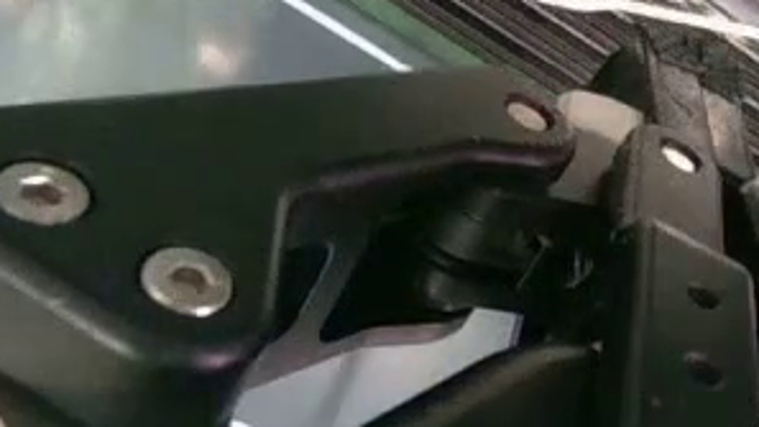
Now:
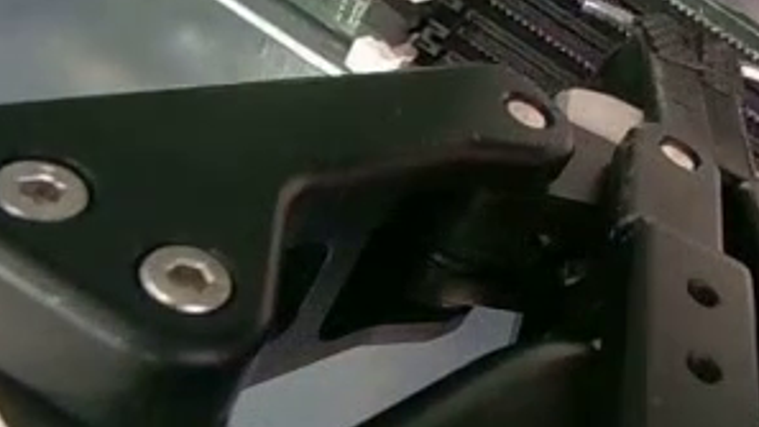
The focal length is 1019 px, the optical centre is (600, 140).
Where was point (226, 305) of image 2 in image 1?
on the gripper
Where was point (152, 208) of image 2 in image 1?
on the gripper
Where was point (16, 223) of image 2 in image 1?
on the gripper
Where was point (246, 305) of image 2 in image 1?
on the gripper
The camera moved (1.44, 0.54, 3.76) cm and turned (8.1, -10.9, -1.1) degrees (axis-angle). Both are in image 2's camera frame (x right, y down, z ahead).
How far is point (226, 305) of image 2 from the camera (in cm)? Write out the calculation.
Match in image 1: it moves with the camera, so can't triangulate
Depth by eye: about 7.0 cm
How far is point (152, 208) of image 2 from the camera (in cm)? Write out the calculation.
Match in image 1: it moves with the camera, so can't triangulate
Depth by eye: about 7.4 cm
